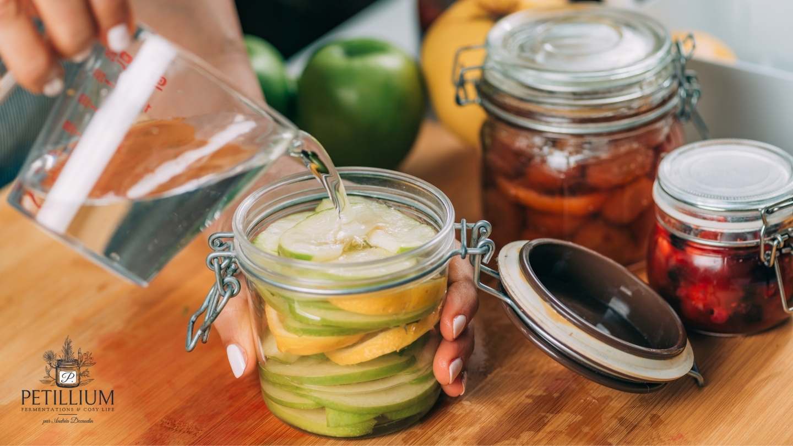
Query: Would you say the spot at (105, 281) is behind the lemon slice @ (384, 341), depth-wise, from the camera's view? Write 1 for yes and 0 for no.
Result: 1
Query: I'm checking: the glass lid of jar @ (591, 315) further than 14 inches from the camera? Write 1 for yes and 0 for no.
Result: 1
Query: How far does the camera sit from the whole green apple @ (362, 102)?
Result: 28.9 inches
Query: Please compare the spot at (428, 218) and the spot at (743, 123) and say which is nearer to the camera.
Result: The spot at (428, 218)
